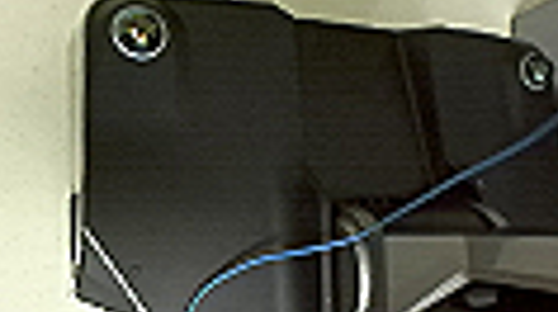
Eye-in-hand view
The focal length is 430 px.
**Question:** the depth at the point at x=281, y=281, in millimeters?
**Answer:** 418 millimeters

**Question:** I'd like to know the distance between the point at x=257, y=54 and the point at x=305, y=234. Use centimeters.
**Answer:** 20.4 centimeters

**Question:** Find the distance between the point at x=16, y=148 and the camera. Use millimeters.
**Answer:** 650 millimeters

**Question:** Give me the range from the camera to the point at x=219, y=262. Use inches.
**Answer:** 16.2 inches

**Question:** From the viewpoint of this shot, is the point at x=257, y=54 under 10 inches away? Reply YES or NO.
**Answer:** NO

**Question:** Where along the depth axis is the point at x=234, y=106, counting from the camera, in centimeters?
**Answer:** 45.8 centimeters

